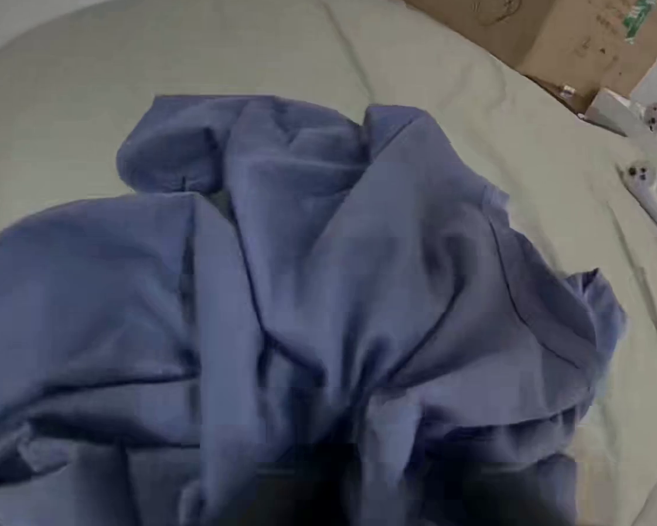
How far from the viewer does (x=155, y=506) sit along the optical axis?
8.1 cm

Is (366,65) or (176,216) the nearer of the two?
(176,216)

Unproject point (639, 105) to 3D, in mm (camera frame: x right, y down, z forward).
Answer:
(760, -458, 546)

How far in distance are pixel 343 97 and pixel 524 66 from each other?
53.3 centimetres

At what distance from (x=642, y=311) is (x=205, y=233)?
0.317 meters

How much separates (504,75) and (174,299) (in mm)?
591

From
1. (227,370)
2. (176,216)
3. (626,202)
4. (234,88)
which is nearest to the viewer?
(227,370)

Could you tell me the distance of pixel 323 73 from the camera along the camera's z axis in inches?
11.81

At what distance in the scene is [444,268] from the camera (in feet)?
0.387

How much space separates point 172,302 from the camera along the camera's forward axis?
0.385 feet

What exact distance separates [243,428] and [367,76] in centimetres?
33.3

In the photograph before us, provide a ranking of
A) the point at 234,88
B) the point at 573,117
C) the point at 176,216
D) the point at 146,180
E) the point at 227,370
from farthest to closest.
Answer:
the point at 573,117 > the point at 234,88 > the point at 146,180 > the point at 176,216 > the point at 227,370

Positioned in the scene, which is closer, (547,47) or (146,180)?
(146,180)

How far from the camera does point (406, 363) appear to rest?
98 mm

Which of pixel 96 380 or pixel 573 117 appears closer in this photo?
pixel 96 380

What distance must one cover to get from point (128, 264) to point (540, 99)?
60.0 centimetres

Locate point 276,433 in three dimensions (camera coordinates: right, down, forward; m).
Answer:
(-0.018, 0.051, 0.092)

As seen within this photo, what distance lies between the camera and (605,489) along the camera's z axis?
10.7 cm

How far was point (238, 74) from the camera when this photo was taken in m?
0.278

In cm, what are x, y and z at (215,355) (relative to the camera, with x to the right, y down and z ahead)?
(-3.5, 2.7, 9.7)

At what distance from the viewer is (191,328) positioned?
0.115 meters

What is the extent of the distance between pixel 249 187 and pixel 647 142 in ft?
2.943

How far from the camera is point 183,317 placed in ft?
0.380
